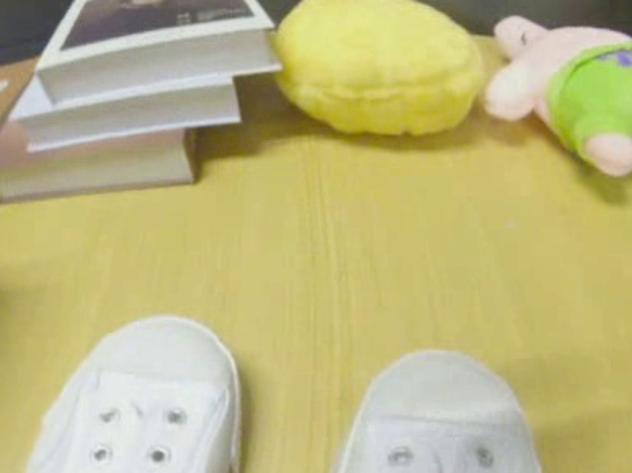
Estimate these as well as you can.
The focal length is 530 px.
shallower of point [400, 18] and point [10, 371]:
point [10, 371]
point [384, 276] depth from viewpoint (inches):
12.6
point [423, 253] distance from viewpoint (inches):
13.1
camera-to-point [348, 472] distance (inches):
7.4
point [71, 423] z distance from camera (inches):
7.7
point [542, 331] distance from lens (inches):
11.3
